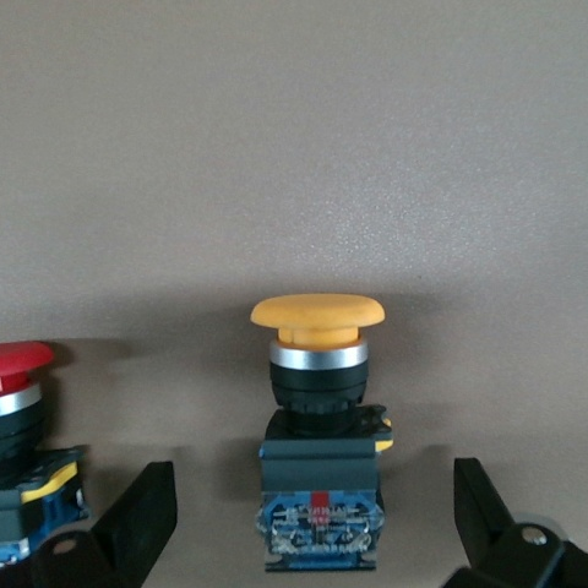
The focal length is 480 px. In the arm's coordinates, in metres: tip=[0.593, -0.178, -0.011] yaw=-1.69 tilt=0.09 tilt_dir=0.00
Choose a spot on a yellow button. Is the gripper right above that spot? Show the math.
Yellow button: pixel (311, 321)
Where the gripper would land: (314, 468)
Offset right in the image ~ 0.002 m
Offset up in the image ~ 0.054 m
Image right, in the arm's axes = (cos(yaw), sin(yaw)) = (cos(-1.69), sin(-1.69)) = (-0.119, -0.993)
Image up, in the arm's axes = (-sin(yaw), cos(yaw)) = (0.993, -0.119)
Move = offset right * image right + offset up * image up = 0.002 * (-0.119, -0.993) + 0.054 * (0.993, -0.119) = (0.053, -0.008) m
New position = tip + move = (0.593, -0.178) + (0.053, -0.008) = (0.646, -0.186) m
Length of the move = sqrt(0.053**2 + (-0.008)**2) = 0.054 m
Lined up (within 0.02 m)? 0.054 >= 0.02, so no
